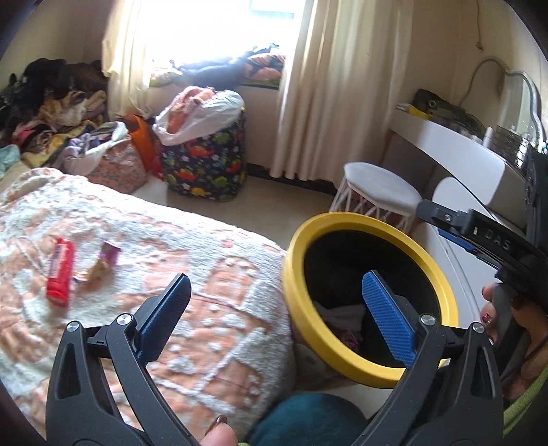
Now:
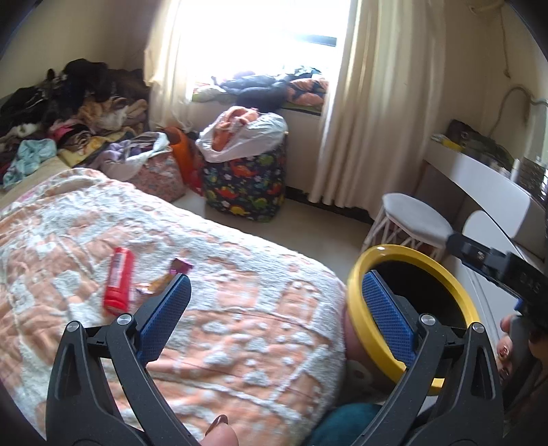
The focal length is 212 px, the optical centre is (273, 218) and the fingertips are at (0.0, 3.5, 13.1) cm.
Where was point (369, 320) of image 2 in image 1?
[303, 299]
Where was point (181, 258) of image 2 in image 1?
[115, 243]
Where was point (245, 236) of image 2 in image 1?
[181, 214]
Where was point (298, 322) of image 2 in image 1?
[227, 303]
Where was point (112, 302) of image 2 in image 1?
[52, 293]
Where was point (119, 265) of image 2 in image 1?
[59, 256]
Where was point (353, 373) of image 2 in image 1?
[305, 359]
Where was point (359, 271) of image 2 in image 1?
[297, 243]
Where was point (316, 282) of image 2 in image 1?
[253, 258]
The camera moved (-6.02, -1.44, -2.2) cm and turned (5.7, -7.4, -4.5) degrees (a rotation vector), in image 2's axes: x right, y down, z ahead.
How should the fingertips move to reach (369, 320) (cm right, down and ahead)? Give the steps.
Same point in image 1: (303, 299)
Lens distortion: too large to triangulate
Depth by eye: about 19.2 cm
Right of the camera: about 10.4 cm
Down from the camera: about 11.0 cm
From the fingertips = (right, down, depth) - fingertips = (10.4, 11.0, 19.2) - (0.0, 3.5, 13.1) = (10.4, 7.5, 6.1) cm
Between the fingers? no
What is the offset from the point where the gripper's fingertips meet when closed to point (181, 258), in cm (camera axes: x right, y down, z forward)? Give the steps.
Same point in image 1: (115, 243)
Lens distortion: too large to triangulate
Depth by eye: about 28.1 cm
Right of the camera: about -13.3 cm
Down from the camera: about 5.8 cm
From the fingertips = (right, down, depth) - fingertips = (-13.3, 5.8, 28.1) - (0.0, 3.5, 13.1) = (-13.3, 2.3, 15.0) cm
Between the fingers? no
